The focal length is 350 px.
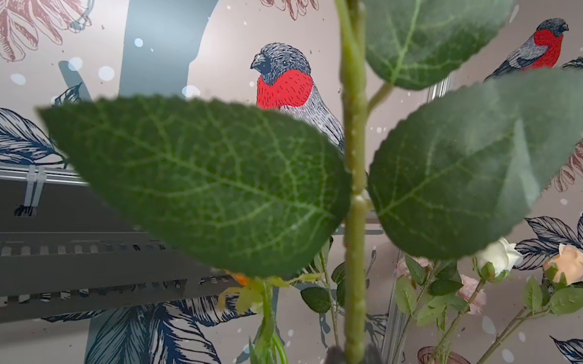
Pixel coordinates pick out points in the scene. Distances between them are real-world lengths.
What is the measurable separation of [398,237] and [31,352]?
561mm

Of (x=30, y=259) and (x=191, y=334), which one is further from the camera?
(x=191, y=334)

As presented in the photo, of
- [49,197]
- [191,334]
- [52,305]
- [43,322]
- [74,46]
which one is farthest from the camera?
[191,334]

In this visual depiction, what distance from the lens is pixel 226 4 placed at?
1.788 ft

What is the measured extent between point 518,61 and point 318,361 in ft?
2.467

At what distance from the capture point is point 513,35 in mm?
679

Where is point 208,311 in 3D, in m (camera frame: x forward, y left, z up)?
(0.617, 0.129, -0.198)

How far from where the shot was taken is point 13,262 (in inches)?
12.39

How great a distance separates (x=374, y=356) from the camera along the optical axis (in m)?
0.087

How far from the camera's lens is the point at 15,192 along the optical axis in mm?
404

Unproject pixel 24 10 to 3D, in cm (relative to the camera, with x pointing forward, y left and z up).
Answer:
(42.9, 28.6, 17.8)

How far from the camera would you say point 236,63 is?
1.867 ft

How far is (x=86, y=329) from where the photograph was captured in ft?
1.712

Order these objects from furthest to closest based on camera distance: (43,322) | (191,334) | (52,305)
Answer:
(191,334), (43,322), (52,305)

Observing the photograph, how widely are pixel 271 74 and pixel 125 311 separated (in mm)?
400

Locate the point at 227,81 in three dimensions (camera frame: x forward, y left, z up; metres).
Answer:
(0.566, 0.096, 0.150)

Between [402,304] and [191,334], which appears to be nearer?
[402,304]

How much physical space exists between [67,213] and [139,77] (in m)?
0.183

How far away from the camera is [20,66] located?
0.436 meters

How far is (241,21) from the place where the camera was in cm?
56.2

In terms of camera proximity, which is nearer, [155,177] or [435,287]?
[155,177]

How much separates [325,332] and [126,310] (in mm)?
414

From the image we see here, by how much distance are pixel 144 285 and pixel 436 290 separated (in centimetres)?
38.9
